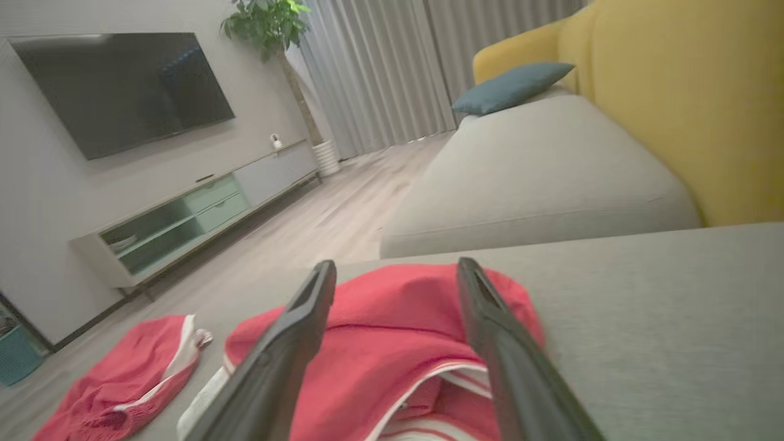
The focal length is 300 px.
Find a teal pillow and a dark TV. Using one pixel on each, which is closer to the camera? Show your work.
Teal pillow: pixel (505, 90), depth ~ 143.1 cm
Dark TV: pixel (129, 86), depth ~ 198.5 cm
Comparison: 143.1 < 198.5
Answer: teal pillow
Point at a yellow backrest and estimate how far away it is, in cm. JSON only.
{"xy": [678, 59], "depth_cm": 47.5}
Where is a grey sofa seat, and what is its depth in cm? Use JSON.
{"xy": [542, 176], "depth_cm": 57.1}
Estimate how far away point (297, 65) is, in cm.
364.7
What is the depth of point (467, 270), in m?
0.103
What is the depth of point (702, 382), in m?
0.170
